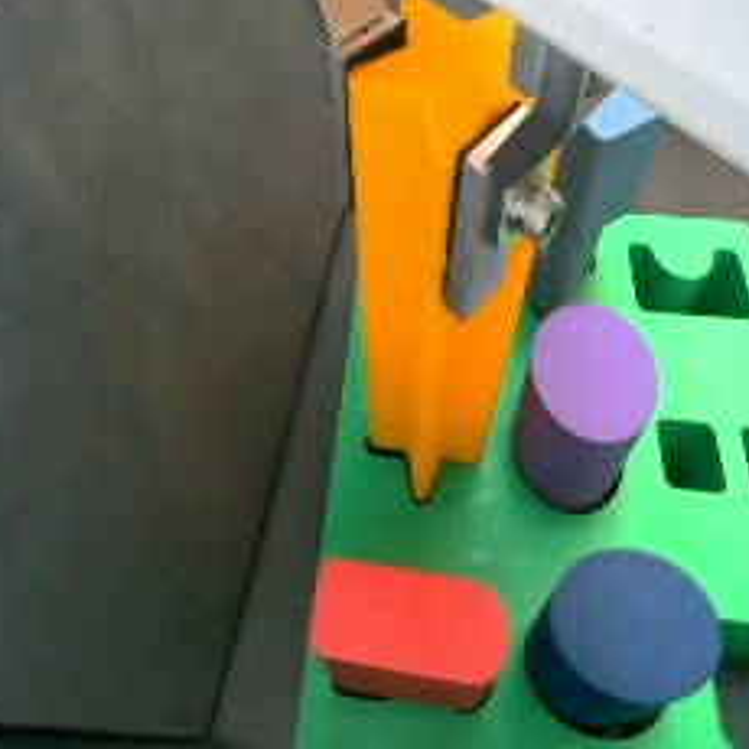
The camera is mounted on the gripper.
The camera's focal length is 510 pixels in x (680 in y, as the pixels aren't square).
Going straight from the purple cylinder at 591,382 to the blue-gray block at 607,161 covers 68 millimeters.
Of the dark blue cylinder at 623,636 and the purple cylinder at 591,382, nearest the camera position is the dark blue cylinder.
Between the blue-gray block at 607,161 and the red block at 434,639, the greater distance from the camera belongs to the blue-gray block.
